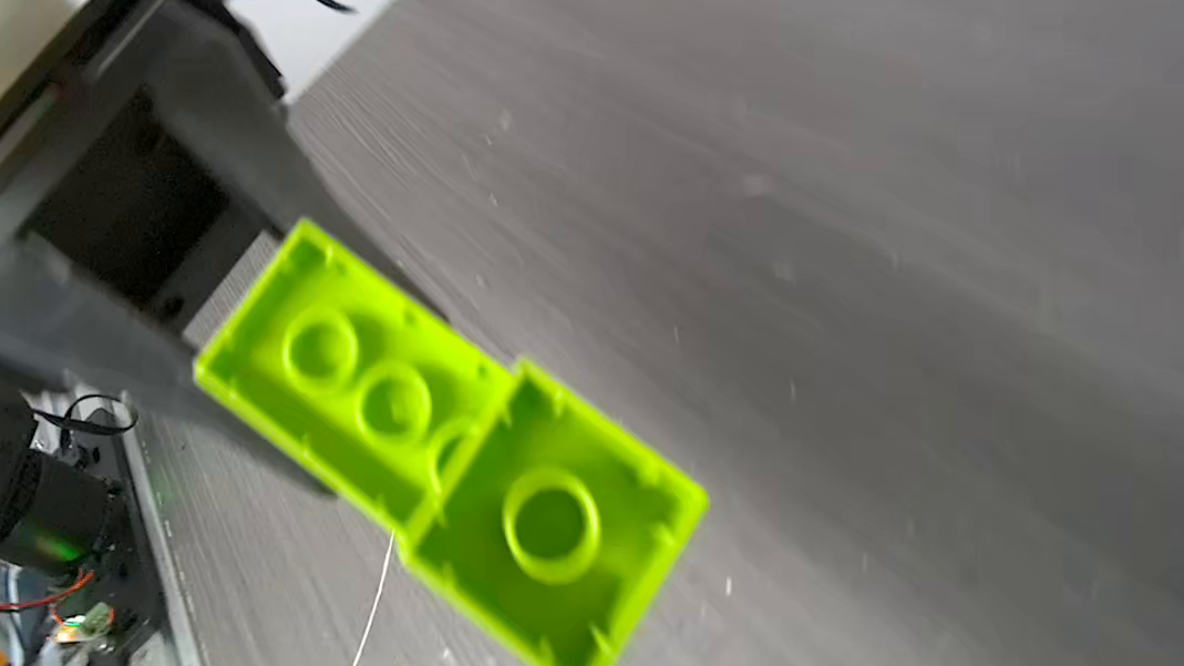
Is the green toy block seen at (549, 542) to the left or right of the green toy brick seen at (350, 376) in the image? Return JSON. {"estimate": "right"}
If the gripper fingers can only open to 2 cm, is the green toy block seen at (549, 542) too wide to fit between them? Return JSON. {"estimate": true}
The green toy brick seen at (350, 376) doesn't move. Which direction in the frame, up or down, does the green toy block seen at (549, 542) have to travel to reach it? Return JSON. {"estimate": "up"}
